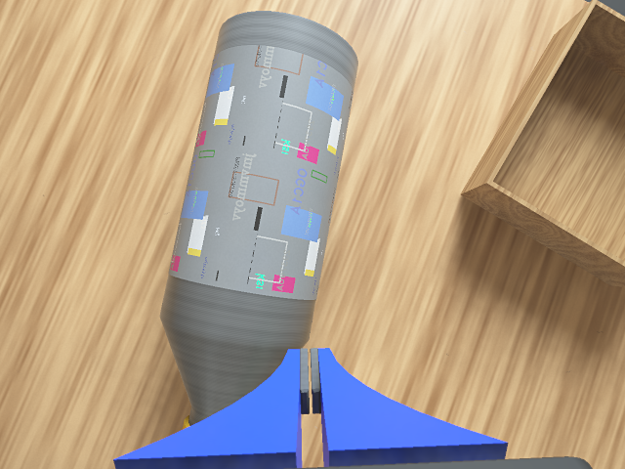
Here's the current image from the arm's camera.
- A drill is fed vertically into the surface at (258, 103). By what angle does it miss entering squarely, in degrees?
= 6
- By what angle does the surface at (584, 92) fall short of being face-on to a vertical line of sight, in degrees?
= 0
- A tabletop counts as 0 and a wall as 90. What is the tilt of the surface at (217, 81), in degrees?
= 48
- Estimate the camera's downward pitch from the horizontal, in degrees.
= 86
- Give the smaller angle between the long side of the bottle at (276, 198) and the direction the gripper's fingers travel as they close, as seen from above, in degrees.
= 78
